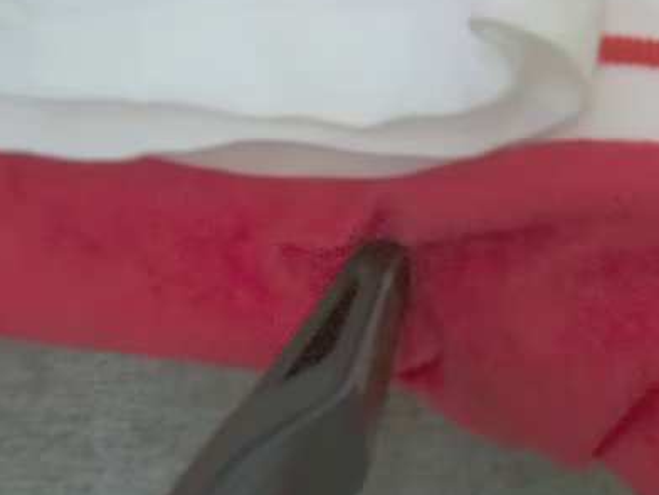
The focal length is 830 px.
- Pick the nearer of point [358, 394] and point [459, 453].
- Point [358, 394], I think.
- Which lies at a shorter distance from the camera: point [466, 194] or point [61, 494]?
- Point [466, 194] is in front.
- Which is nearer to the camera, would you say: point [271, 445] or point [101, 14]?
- Point [271, 445] is nearer the lens.
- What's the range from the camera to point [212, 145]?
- 9.5 cm.
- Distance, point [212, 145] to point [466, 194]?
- Roughly 2.8 cm.
